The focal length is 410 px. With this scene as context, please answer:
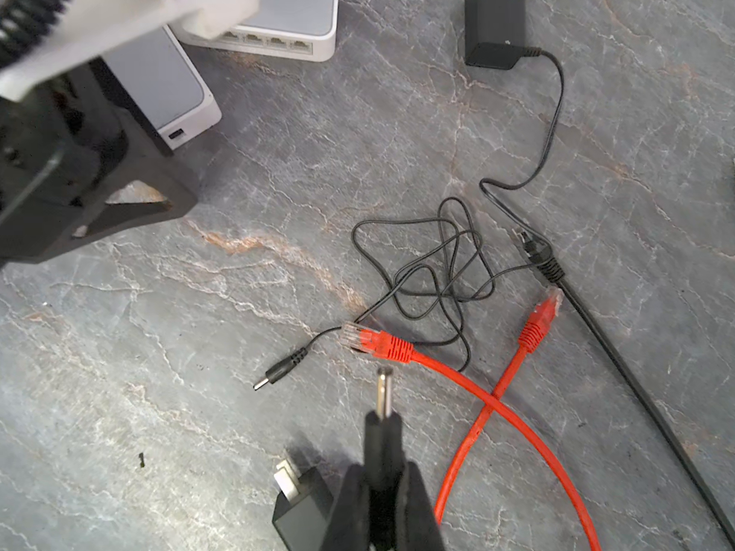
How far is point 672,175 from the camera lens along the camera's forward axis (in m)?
0.290

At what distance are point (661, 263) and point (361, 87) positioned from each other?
0.240 metres

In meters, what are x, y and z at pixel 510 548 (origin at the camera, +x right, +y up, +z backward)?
(0.088, -0.156, -0.255)

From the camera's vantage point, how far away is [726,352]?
28.4cm

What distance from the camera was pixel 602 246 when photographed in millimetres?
279

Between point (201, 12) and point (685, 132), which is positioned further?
point (685, 132)

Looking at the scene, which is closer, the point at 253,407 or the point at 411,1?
the point at 253,407

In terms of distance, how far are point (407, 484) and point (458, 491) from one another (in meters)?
0.195

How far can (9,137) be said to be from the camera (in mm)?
126

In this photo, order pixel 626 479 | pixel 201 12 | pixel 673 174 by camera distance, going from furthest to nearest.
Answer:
pixel 673 174 → pixel 626 479 → pixel 201 12

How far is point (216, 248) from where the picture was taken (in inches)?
9.74

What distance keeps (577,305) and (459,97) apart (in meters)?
0.153

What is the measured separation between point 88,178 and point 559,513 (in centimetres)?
29.9

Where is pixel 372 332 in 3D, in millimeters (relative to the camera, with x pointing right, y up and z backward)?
(3, -30, -236)

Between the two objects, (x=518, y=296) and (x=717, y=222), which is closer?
(x=518, y=296)

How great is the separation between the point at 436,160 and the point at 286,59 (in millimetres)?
117

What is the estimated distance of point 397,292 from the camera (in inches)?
10.19

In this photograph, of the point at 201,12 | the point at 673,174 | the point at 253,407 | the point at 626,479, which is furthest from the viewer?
the point at 673,174

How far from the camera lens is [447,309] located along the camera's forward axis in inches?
10.29

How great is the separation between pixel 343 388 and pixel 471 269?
10.8 centimetres

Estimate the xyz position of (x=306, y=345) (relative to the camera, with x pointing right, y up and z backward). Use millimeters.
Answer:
(-36, -39, -248)

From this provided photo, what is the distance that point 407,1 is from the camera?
275 mm

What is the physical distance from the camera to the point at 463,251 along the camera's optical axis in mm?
266
